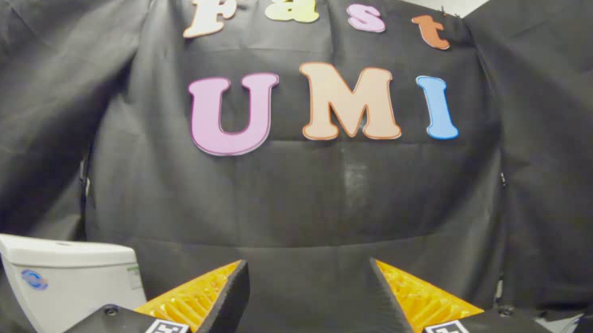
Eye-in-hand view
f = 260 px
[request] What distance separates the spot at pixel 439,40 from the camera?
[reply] 0.972 m.
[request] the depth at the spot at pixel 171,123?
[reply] 0.773 m.
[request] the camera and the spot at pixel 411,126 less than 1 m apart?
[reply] Yep.
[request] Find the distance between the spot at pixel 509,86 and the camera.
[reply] 0.861 m.
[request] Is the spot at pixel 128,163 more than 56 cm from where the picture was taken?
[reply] Yep.
